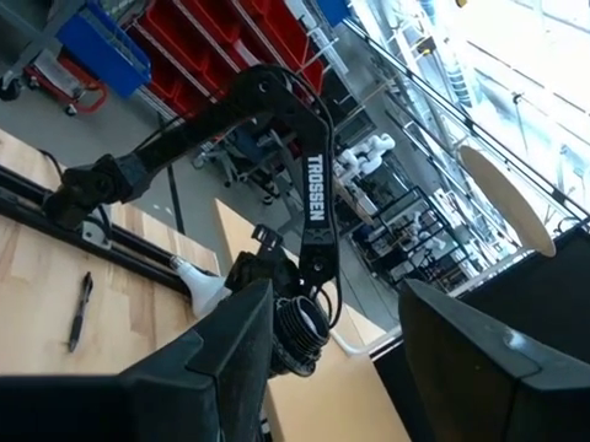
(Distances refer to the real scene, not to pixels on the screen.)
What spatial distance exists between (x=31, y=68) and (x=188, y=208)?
126.3 cm

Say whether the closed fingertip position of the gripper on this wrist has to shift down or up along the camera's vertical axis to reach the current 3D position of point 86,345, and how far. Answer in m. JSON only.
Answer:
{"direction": "down", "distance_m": 0.145}

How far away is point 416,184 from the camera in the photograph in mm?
5960

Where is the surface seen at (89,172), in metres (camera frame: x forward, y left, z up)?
(0.555, 0.289, 0.068)

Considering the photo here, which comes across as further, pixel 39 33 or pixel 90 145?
pixel 90 145

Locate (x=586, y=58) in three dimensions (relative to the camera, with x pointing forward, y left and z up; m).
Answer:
(3.269, -2.461, 1.373)

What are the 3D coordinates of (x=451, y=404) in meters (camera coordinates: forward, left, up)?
(0.075, -0.030, -0.036)

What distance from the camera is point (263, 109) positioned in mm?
511

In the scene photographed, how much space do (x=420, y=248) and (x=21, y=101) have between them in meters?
5.272

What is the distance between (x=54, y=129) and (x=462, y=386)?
264.7cm

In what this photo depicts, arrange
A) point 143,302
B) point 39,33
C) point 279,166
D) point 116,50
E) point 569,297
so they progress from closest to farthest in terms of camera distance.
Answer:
point 143,302 → point 569,297 → point 39,33 → point 116,50 → point 279,166

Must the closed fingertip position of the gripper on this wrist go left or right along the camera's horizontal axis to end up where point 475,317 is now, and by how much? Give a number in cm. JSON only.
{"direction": "right", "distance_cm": 2.4}

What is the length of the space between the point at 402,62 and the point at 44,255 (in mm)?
5248

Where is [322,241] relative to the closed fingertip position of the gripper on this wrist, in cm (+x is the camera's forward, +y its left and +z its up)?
(44.3, -2.7, -0.9)

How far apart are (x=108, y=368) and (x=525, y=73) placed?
14.884 feet

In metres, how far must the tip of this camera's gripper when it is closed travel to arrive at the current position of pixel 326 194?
0.438

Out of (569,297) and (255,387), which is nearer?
(255,387)

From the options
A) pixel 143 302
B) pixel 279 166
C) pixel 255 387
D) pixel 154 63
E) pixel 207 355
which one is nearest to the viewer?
pixel 207 355

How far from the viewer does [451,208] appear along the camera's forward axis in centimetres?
582.0

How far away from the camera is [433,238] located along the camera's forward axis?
232.64 inches

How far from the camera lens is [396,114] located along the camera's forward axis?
19.027ft

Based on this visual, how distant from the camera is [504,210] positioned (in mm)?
1041

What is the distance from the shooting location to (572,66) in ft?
11.245

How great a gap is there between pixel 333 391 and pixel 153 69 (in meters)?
2.969

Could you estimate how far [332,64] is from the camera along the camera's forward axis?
4.907 meters

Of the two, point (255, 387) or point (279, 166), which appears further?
point (279, 166)

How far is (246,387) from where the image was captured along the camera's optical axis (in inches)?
2.93
